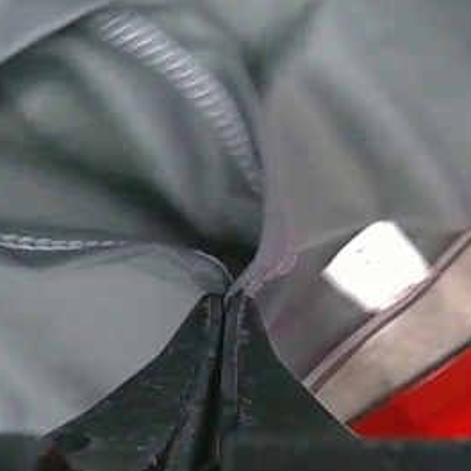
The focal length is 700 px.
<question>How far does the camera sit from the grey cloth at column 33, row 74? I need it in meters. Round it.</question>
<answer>0.16 m</answer>
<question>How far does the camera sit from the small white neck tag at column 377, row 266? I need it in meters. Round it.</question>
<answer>0.23 m</answer>
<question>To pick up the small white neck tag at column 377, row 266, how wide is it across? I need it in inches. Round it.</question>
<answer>1 in</answer>
